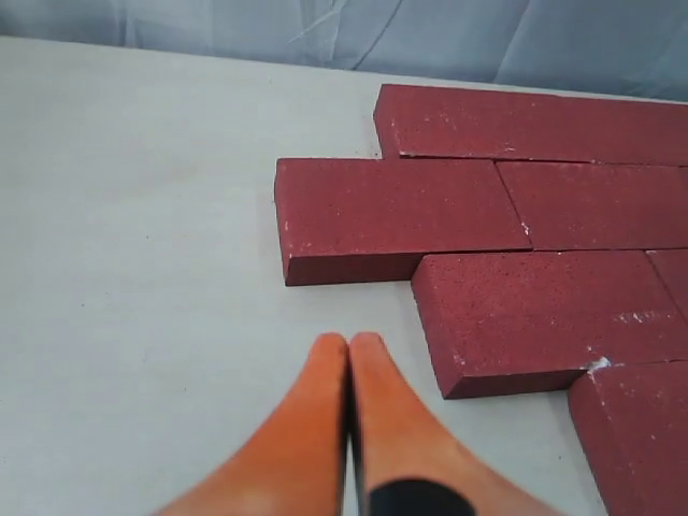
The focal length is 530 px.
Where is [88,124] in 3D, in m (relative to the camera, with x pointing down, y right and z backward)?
(-0.117, -0.270, -0.567)

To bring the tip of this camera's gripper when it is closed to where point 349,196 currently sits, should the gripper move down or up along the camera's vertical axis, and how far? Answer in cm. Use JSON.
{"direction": "up", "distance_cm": 6.8}

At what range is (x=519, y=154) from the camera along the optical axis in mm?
595

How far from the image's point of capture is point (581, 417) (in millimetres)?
451

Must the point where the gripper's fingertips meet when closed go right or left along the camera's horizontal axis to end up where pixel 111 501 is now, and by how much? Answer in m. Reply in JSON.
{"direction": "left", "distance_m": 0.159}

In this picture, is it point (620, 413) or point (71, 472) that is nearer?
point (71, 472)

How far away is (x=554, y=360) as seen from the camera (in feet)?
1.448

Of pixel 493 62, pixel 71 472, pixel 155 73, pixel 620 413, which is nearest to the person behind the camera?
pixel 71 472

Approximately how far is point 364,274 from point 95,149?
12.04 inches

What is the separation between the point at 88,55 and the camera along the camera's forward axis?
632 millimetres

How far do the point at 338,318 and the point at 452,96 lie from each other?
1.039 feet

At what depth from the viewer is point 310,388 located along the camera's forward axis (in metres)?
0.091

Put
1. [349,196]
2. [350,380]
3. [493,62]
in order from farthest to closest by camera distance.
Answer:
1. [493,62]
2. [349,196]
3. [350,380]

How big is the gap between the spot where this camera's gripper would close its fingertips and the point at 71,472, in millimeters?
341

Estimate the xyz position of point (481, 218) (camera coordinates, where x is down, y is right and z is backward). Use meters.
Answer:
(-0.015, 0.137, -0.525)

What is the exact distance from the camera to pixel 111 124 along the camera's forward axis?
57.3cm

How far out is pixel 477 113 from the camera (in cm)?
62.5

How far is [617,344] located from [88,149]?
53.7 centimetres

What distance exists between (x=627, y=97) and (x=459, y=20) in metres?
0.332

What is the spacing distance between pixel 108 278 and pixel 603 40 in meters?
0.707

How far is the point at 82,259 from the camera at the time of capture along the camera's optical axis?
0.470 metres

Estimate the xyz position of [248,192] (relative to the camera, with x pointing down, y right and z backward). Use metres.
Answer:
(-0.043, -0.098, -0.552)

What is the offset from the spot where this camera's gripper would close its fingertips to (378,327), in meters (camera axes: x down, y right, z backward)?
(0.054, 0.032, -0.366)

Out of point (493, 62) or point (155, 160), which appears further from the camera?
point (493, 62)

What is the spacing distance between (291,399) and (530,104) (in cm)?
64.4

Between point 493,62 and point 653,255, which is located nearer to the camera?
point 653,255

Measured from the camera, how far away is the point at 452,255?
0.491 metres
